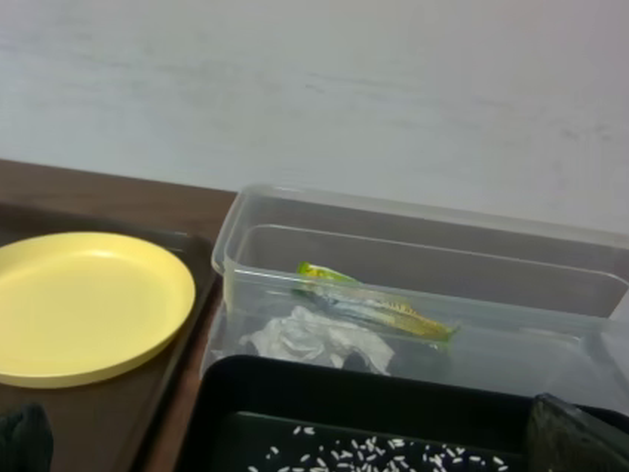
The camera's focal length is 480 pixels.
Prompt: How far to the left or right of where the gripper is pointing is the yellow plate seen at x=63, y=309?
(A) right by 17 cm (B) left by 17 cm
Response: (B)

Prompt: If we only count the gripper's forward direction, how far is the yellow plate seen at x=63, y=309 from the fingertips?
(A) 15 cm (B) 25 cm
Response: (B)

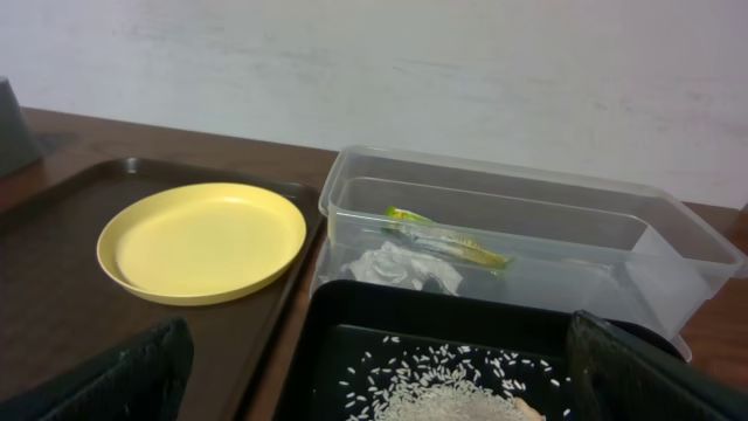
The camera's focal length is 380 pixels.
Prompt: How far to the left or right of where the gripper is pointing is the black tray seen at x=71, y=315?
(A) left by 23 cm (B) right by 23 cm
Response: (A)

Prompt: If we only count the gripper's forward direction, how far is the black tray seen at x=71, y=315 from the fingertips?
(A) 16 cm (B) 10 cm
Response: (A)

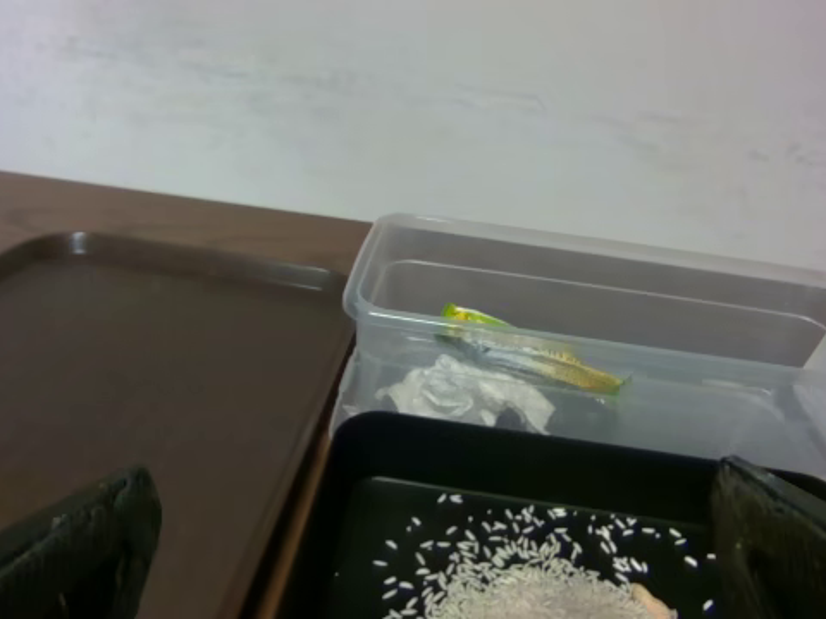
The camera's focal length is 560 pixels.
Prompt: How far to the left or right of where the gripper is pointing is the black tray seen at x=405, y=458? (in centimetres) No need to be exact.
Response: Left by 1 cm.

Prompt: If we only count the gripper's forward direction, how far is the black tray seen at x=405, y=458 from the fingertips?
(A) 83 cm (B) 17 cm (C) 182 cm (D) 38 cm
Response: (B)

